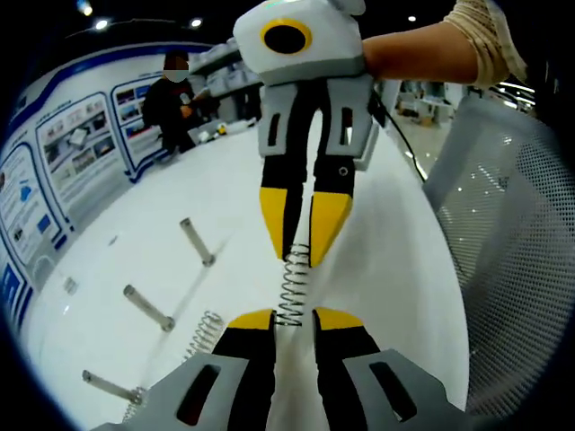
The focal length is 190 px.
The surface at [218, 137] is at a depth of 1169 millimetres.
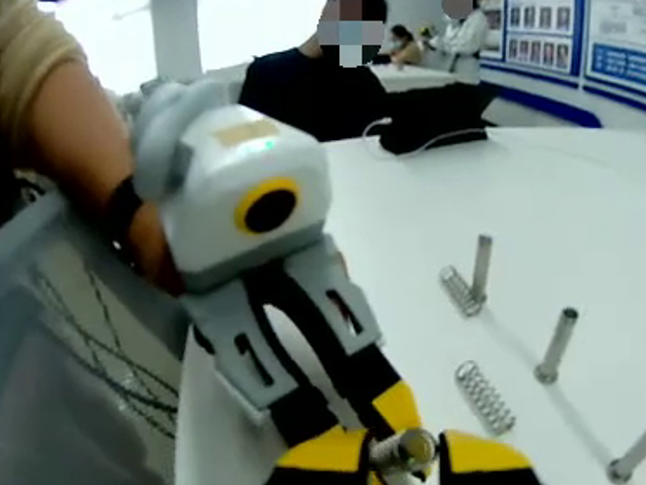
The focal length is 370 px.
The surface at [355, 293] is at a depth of 179 millimetres.
